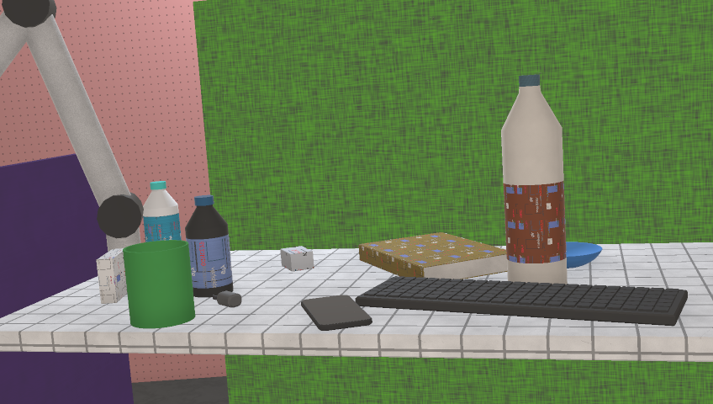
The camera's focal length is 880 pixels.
Q: Estimate the distance from the camera to the mug at pixel (159, 284).
A) 0.51 meters
B) 1.85 meters
C) 1.20 meters
D) 0.78 meters
A: C) 1.20 meters
Q: the depth at the bottle at pixel (208, 249)?
A) 0.20 meters
B) 1.36 meters
C) 0.71 meters
D) 0.37 meters
A: B) 1.36 meters
Q: What is the distance between the camera and the book at pixel (435, 257)?
A) 2.83 meters
B) 5.64 meters
C) 0.71 meters
D) 1.42 meters
A: D) 1.42 meters
Q: How far is the charger at pixel (228, 299) from where the picture was taken?
A) 1.29 meters
B) 0.68 meters
A: A) 1.29 meters
Q: Which object lies further away from the lens, the point at (182, 58) or the point at (451, 295)?
A) the point at (182, 58)
B) the point at (451, 295)
A: A) the point at (182, 58)
